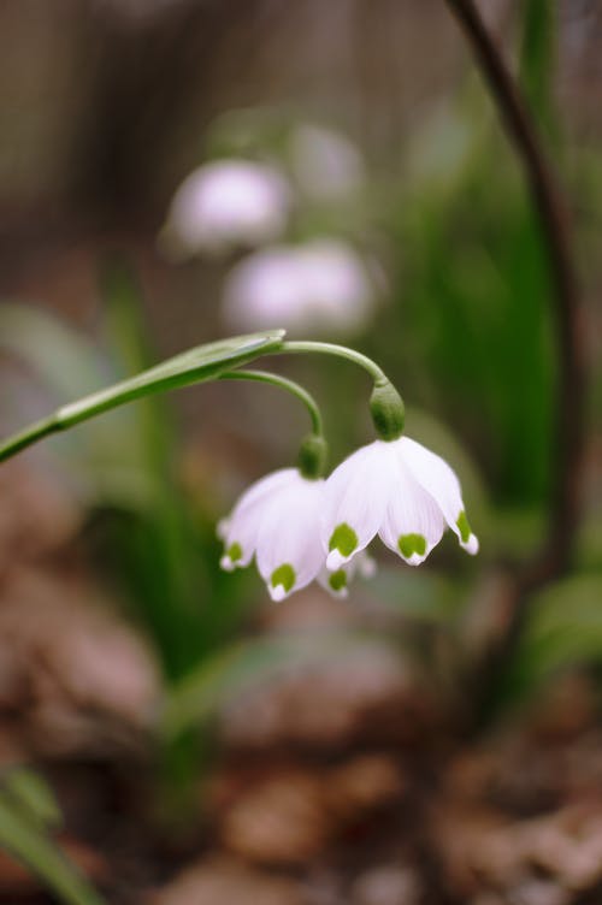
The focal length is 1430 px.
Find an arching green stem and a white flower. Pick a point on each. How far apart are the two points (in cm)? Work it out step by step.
Arching green stem: at (381, 391), depth ≈ 23.0 cm
White flower: at (393, 503), depth ≈ 22.7 cm
Difference across the image ≈ 1.8 cm
Depth difference = 23.0 - 22.7 = 0.3 cm
Straight-line distance = √(difference across the image² + depth difference²) = √(1.8² + 0.3²) = 1.8 cm
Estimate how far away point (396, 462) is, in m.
0.229
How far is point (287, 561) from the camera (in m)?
0.238
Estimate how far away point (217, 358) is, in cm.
22.9
